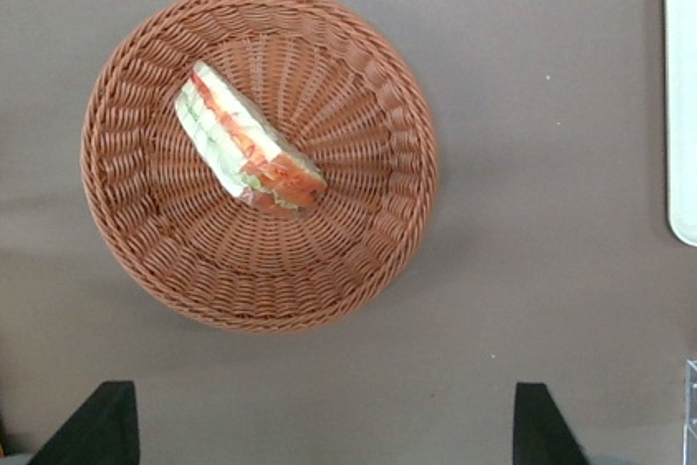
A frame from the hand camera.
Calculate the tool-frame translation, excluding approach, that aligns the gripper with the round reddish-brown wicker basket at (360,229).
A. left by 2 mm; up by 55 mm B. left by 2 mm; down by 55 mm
B. left by 2 mm; down by 55 mm
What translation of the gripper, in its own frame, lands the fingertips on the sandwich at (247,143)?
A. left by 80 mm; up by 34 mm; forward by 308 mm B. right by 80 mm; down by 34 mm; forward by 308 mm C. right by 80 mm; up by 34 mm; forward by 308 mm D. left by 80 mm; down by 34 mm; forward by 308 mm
A. left by 80 mm; up by 34 mm; forward by 308 mm
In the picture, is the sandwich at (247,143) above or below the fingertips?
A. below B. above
B. above
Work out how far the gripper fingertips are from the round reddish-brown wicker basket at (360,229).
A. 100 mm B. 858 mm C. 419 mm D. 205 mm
C. 419 mm
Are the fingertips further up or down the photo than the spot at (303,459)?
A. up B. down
A. up
